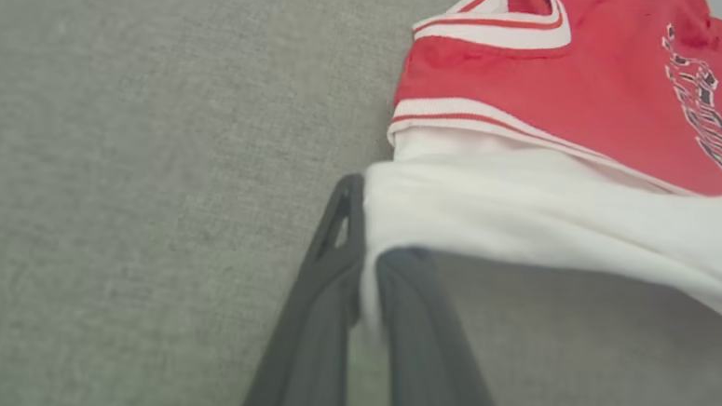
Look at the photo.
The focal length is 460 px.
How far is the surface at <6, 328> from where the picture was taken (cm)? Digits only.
12.8
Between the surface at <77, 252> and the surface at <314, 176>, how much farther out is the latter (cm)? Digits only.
3.1
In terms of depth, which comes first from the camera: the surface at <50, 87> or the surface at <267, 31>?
surface at <50, 87>
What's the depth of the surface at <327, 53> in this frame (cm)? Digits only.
20.7
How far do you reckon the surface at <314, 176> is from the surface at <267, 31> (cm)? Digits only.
8.1
